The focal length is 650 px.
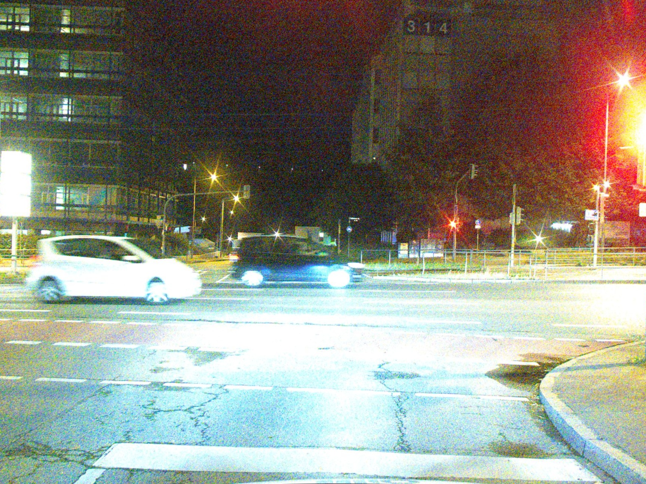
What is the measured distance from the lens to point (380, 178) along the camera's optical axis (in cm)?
5923

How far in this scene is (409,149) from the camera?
54.4m

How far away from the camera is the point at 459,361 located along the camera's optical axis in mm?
8847

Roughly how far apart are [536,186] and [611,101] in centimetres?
814

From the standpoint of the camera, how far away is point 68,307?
14998 millimetres

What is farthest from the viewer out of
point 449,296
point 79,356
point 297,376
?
point 449,296

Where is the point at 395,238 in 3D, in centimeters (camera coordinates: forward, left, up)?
(6341, -706, 27)

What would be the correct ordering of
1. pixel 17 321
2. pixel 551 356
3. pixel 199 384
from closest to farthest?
pixel 199 384 < pixel 551 356 < pixel 17 321

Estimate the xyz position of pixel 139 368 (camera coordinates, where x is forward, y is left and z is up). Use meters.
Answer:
(7.84, 2.19, -1.45)

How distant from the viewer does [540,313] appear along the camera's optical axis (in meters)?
14.9

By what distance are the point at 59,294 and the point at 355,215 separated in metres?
44.0

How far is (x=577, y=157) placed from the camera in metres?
50.3

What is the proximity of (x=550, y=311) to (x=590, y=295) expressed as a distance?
14.4 feet

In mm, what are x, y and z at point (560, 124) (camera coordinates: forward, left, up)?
(50365, -18446, 8696)

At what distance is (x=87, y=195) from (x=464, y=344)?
2150 inches

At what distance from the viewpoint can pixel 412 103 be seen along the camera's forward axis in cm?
6320

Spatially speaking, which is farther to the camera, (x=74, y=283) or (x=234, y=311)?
(x=74, y=283)

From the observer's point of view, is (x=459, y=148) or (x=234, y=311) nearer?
(x=234, y=311)

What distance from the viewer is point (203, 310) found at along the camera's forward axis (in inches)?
565

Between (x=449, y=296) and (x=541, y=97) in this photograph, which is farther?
(x=541, y=97)

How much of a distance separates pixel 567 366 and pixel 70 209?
57220 mm

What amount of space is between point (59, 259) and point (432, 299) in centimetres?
947

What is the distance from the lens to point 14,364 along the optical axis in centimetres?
796
